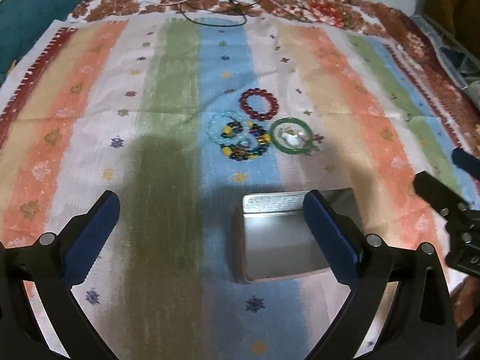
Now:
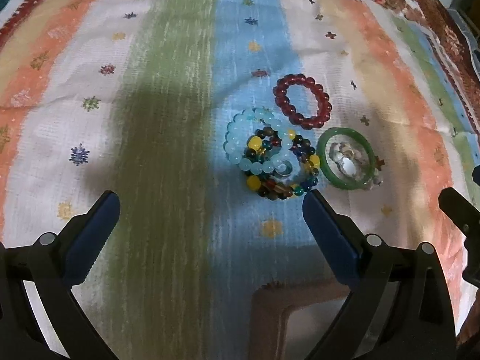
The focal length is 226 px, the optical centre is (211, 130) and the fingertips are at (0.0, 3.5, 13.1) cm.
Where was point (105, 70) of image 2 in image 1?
[129, 93]
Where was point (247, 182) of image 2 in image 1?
[222, 151]
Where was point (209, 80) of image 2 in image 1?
[197, 96]
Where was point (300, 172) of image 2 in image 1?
[257, 145]
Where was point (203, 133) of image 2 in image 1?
[194, 126]
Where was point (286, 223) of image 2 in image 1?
[249, 174]
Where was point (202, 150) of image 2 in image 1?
[194, 135]
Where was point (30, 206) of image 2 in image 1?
[78, 177]
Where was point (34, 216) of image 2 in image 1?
[81, 183]
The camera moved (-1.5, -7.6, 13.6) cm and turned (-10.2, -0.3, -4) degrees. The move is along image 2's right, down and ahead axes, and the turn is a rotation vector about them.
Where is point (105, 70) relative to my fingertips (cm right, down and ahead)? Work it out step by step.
Match in image 1: (129, 93)
Lens distortion: too large to triangulate
Depth ≈ 25.1 cm
Right of the camera ≈ -13.2 cm
Down from the camera ≈ -7.5 cm
Offset = (right, down, depth) − fingertips = (-13.2, -7.5, 25.1) − (0.0, 3.5, 13.1) = (-13.2, -11.0, 12.0) cm
Between the fingers? no
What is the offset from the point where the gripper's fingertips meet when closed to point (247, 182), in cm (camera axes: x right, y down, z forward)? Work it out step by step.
Match in image 1: (222, 151)
Lens distortion: small
Without the rotation = (222, 151) rotated by (10.2, 0.3, 4) degrees = (223, 111)
Parallax in y = 111 − 182 = -71 px
Pixels from centre = 111 − 130 = -19 px
Depth = (focal length × move down − pixels from centre × move ahead) ÷ parallax = (226 × (-7.6) − (-19) × 13.6) ÷ (-71) = (-1717.6 − (-258.4)) ÷ (-71) = -1459.2 ÷ (-71) = 20.6 cm
Right of the camera ≈ 3.4 cm
Down from the camera ≈ 4.9 cm
Offset = (right, down, depth) − fingertips = (3.4, 4.9, 20.6) − (0.0, 3.5, 13.1) = (3.4, 1.4, 7.5) cm
Between the fingers? no
